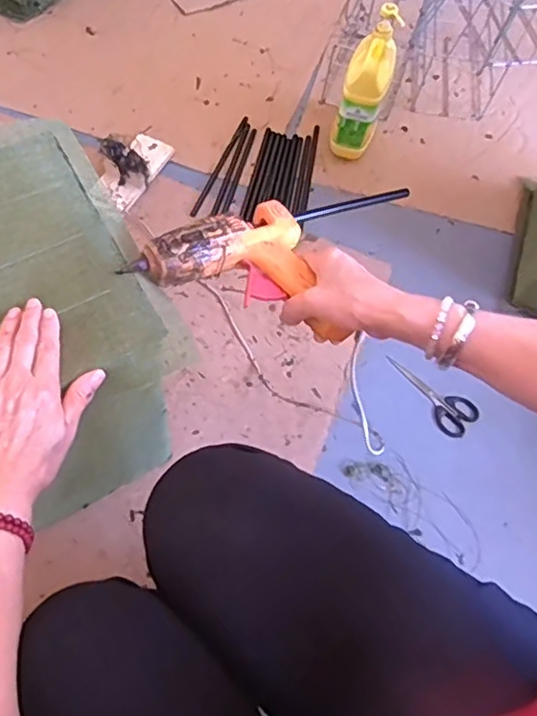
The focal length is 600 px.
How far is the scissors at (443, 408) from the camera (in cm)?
91.0
